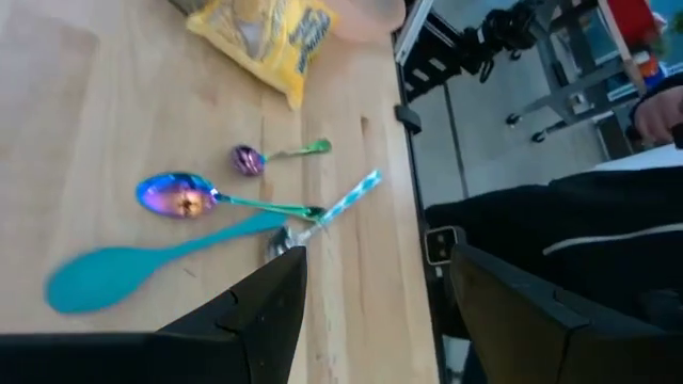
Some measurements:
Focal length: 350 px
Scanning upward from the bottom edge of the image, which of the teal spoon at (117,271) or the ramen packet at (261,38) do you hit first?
The teal spoon
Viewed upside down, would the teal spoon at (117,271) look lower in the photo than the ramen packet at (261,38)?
No
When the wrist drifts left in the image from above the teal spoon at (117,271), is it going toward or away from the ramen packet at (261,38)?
Away from
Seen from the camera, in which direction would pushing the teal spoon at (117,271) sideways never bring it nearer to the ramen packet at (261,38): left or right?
Left
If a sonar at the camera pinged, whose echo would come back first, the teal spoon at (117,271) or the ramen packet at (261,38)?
The teal spoon
